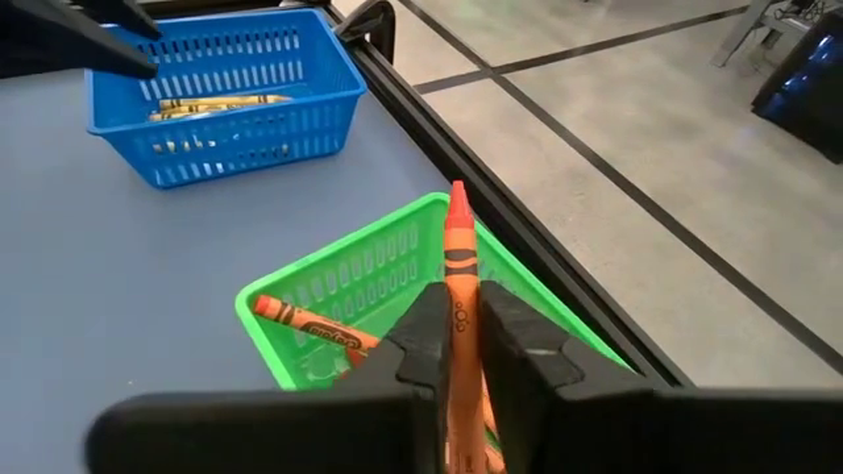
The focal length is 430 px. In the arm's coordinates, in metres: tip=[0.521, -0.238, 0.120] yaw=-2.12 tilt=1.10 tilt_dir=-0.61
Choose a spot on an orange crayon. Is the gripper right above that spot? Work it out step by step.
Orange crayon: at (457, 257)
Going straight down, the gripper lands at: (461, 309)
Offset right in the picture ≈ -0.003 m
Offset up in the picture ≈ 0.006 m
Picture right, in the arm's axes = (cos(yaw), sin(yaw)) = (cos(-2.12), sin(-2.12)) = (-0.522, -0.853)
Picture up, in the arm's axes = (-sin(yaw), cos(yaw)) = (0.853, -0.522)
Move = offset right * picture right + offset up * picture up = -0.003 * (-0.522, -0.853) + 0.006 * (0.853, -0.522) = (0.007, -0.001) m
Target = tip + move = (0.521, -0.238) + (0.007, -0.001) = (0.528, -0.239) m
Distance to move = sqrt(0.007^2 + (-0.001)^2) = 0.007 m
Lined up (within 0.02 m)? 0.007 < 0.02, so yes
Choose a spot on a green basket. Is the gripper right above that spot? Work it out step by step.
Green basket: at (382, 283)
Going straight down, the gripper lands at: (461, 309)
Offset right in the picture ≈ -0.019 m
Offset up in the picture ≈ 0.074 m
Picture right, in the arm's axes = (cos(yaw), sin(yaw)) = (cos(-2.12), sin(-2.12)) = (-0.522, -0.853)
Picture up, in the arm's axes = (-sin(yaw), cos(yaw)) = (0.853, -0.522)
Move = offset right * picture right + offset up * picture up = -0.019 * (-0.522, -0.853) + 0.074 * (0.853, -0.522) = (0.073, -0.022) m
Target = tip + move = (0.521, -0.238) + (0.073, -0.022) = (0.594, -0.260) m
Distance to move = sqrt(0.073^2 + (-0.022)^2) = 0.076 m
Lined up (within 0.02 m)? 0.076 >= 0.02, so no
